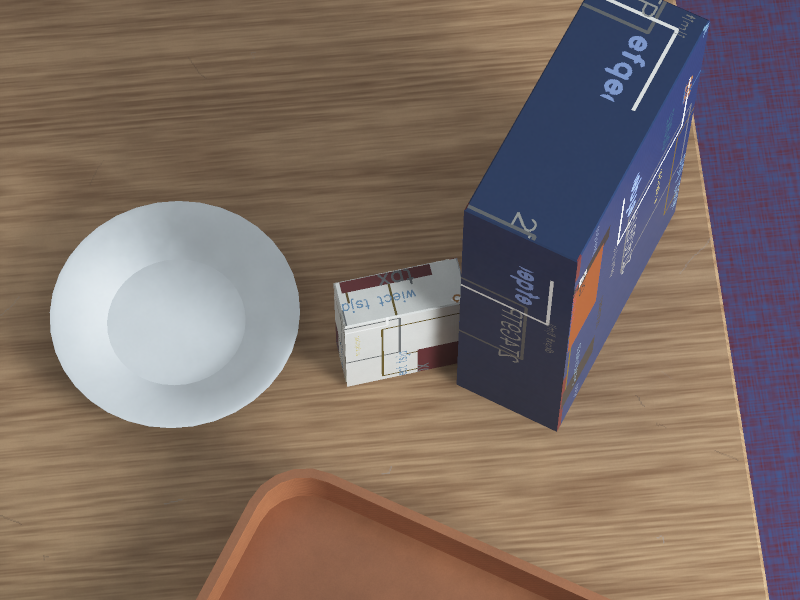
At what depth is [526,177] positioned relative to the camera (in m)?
1.511

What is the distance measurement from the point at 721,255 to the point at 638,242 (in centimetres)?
81.6

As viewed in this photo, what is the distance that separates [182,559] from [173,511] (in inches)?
1.13

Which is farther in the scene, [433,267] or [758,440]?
[758,440]

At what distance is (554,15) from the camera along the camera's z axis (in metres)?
1.804

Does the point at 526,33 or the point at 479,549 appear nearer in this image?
the point at 479,549

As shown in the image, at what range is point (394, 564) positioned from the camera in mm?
1653

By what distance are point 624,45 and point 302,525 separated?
12.91 inches

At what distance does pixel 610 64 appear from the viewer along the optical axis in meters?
1.538

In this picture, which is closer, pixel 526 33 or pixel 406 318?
pixel 406 318

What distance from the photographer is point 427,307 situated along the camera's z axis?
1.633 meters

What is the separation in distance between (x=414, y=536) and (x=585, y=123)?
27.0 centimetres

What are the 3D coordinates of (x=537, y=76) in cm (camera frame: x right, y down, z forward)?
(8.1, -13.2, 178.6)

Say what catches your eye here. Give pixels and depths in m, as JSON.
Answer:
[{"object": "box", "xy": [576, 203], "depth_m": 1.504}]

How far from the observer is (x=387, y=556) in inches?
65.14

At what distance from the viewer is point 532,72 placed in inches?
70.36

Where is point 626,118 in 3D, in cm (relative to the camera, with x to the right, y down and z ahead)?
(11.5, -9.2, 152.5)

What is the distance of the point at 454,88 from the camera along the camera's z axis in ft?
5.848
